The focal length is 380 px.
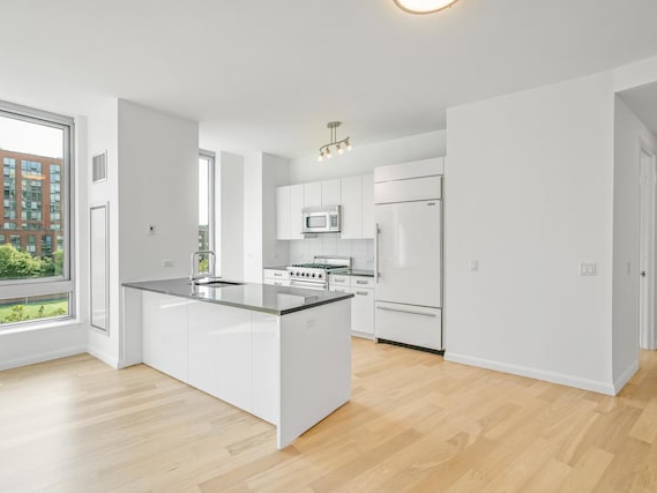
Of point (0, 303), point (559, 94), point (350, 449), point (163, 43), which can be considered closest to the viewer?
point (350, 449)

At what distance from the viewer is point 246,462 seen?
2.17 metres

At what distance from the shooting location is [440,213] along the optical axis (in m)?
4.02

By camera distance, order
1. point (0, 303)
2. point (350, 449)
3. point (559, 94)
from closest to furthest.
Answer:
point (350, 449) < point (559, 94) < point (0, 303)

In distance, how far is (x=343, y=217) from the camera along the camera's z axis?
529cm

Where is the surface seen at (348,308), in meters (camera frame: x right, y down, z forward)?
(0.15, 0.48, 2.89)

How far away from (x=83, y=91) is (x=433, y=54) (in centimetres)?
314

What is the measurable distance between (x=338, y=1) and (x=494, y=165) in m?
2.15

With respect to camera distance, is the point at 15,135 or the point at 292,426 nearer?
the point at 292,426

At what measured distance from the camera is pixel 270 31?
252cm

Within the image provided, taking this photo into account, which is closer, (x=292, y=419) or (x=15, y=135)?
(x=292, y=419)

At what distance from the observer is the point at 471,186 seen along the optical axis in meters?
3.72

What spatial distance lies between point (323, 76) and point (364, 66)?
0.38 metres

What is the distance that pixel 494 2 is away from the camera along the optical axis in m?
2.17

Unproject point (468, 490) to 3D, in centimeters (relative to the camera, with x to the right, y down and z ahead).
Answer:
(71, 124, 191)

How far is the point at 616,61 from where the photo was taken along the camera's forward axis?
283 centimetres

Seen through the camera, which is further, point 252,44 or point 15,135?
point 15,135

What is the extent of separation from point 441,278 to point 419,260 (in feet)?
1.05

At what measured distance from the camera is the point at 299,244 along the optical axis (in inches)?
250

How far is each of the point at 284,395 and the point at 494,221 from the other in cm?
252

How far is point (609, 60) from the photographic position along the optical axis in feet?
9.21

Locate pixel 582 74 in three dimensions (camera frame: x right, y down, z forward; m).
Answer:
(2.08, -1.41, 3.04)

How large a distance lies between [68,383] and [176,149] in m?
2.50
